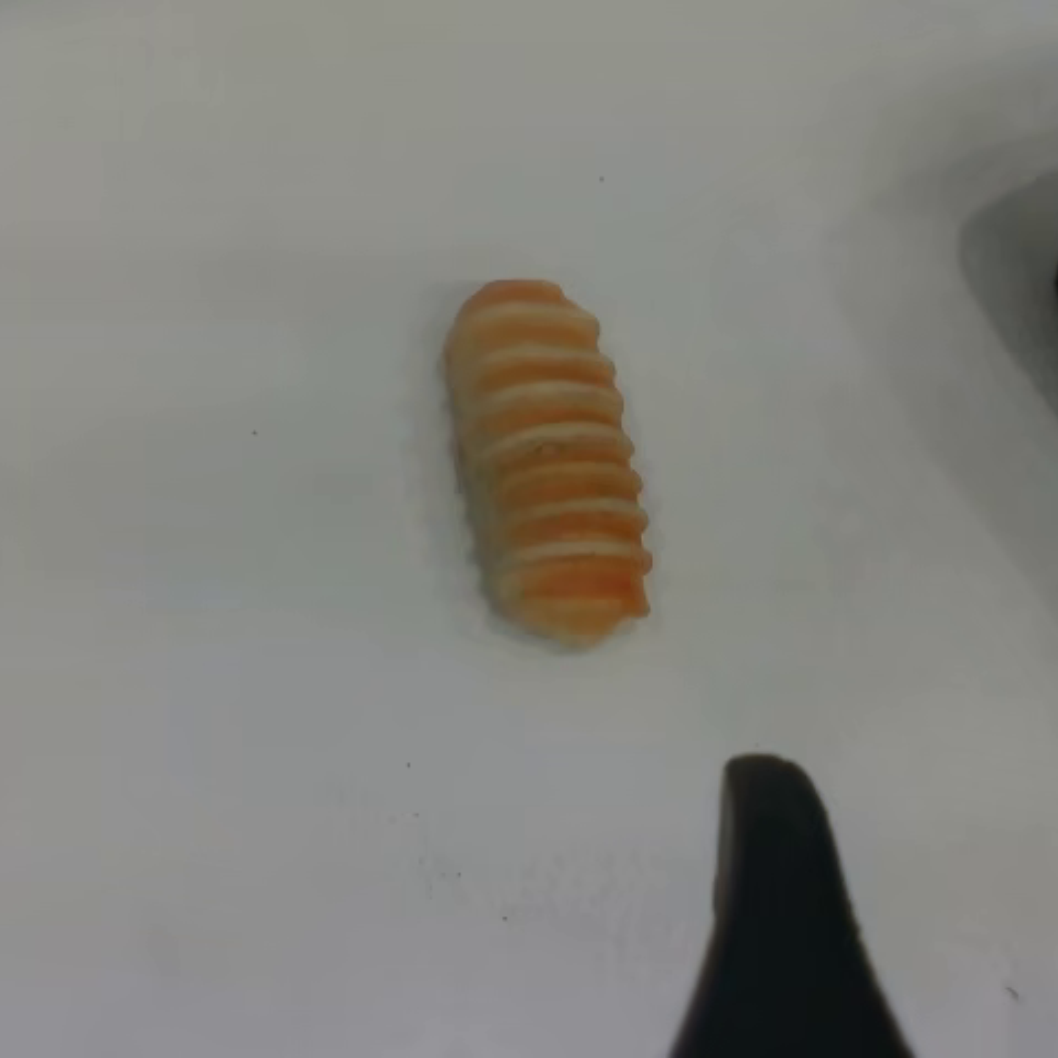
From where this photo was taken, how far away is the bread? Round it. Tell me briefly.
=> Maybe 19 in.
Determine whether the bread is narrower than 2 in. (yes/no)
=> No
